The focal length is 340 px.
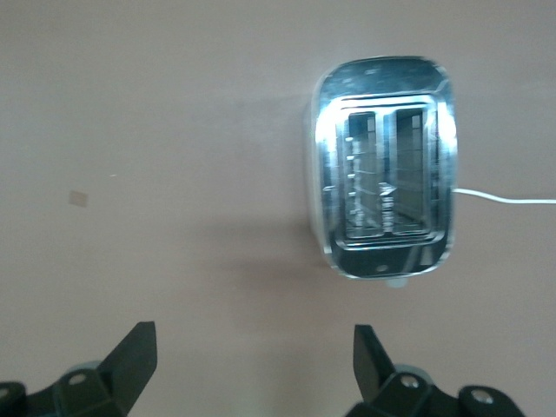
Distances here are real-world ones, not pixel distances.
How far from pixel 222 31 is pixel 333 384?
63.6 centimetres

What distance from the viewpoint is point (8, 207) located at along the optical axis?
568mm

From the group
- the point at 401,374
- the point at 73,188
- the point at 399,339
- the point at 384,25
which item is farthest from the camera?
the point at 399,339

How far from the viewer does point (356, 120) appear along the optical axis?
38.6 cm

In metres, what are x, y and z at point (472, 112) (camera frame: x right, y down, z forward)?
(0.311, -0.158, 0.540)

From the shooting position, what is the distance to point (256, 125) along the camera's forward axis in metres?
0.544

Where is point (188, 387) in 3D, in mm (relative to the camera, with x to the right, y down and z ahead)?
(-169, 327, 617)

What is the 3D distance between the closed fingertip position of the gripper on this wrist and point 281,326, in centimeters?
45.9

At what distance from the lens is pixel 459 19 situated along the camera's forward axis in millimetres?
518

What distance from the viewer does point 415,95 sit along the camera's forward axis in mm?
359

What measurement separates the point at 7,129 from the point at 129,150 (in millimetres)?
204

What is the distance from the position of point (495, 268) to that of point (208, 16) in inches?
25.03

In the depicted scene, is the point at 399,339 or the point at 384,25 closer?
the point at 384,25

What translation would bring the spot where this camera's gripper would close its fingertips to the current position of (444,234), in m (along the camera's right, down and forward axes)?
(0.198, -0.032, 0.219)

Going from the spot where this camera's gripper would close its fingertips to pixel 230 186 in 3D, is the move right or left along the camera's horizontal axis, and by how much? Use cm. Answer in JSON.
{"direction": "left", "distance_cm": 7.2}

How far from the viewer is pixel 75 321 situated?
59.8 centimetres

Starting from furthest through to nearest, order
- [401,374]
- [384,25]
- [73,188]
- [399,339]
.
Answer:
[399,339], [73,188], [384,25], [401,374]

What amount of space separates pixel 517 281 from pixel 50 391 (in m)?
0.685

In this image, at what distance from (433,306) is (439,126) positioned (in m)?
0.359

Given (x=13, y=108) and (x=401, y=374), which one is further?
(x=13, y=108)

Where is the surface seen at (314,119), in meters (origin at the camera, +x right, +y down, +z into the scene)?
(0.039, -0.101, 0.375)

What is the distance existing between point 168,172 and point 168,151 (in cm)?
3.4

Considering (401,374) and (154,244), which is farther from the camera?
(154,244)

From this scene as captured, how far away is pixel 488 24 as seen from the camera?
51.9 cm

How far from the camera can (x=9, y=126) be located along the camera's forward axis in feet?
1.796

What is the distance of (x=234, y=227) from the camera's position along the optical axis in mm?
570

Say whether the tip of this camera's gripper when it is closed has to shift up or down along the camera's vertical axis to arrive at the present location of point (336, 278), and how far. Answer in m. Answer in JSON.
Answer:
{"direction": "down", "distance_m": 0.059}
